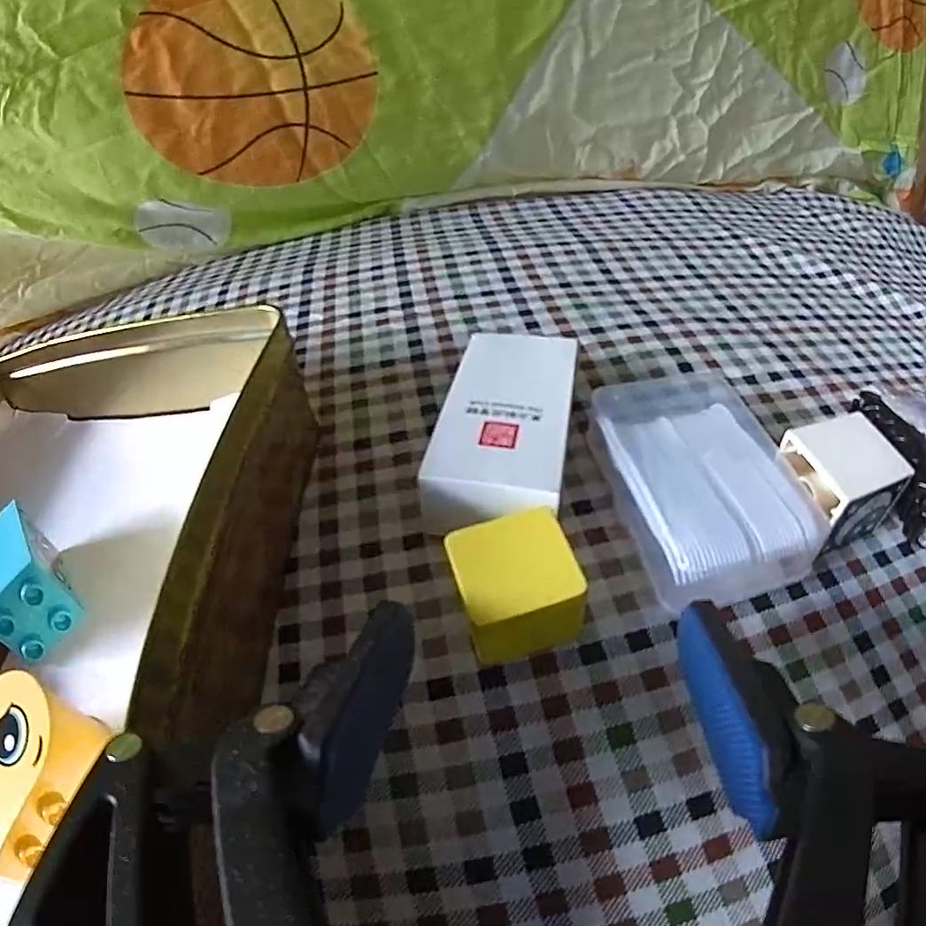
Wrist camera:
Input: Hey, how wide's the yellow block @ 518,578? I need it in mm. Reply in plain English.
Output: It measures about 29 mm.
Input: Work out how far the yellow block @ 518,578 is from the camera's viewpoint. I need it in mm. Reply in plain English.
Output: It's roughly 128 mm from the lens.
